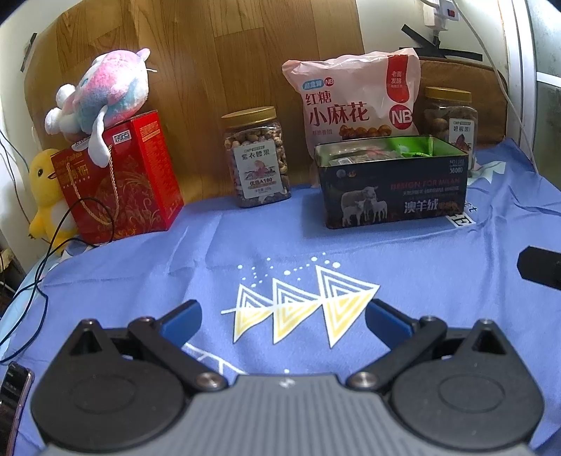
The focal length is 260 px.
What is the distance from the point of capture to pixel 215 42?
1.107ft

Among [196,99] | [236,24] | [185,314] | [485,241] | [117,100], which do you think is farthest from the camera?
[196,99]

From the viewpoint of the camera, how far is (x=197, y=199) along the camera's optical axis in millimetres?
488

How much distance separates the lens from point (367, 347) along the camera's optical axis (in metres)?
0.179

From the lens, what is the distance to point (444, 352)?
0.075m

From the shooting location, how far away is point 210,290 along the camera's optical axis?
25.4 centimetres

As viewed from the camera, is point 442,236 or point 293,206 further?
point 293,206

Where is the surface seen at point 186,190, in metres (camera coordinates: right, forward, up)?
(-0.199, 0.481, 0.098)

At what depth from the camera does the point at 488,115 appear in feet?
1.331

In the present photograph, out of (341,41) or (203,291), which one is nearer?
(203,291)

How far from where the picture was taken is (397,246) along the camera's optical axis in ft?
0.865

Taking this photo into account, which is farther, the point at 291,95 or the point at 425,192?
the point at 291,95

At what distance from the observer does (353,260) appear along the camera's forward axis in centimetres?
25.8

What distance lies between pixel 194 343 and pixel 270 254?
129 mm

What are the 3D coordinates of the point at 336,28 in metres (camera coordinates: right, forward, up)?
(0.085, 0.335, 0.368)

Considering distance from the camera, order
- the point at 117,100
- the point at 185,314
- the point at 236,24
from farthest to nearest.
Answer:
the point at 236,24 → the point at 117,100 → the point at 185,314

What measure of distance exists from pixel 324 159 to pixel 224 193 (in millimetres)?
209

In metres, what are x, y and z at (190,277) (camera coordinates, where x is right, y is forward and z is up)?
(-0.105, 0.271, -0.041)

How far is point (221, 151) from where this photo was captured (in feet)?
1.497

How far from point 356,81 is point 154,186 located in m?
0.351

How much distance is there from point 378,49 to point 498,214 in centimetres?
34.9

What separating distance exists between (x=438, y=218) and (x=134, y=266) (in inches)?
16.17

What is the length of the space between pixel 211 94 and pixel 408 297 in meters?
0.433
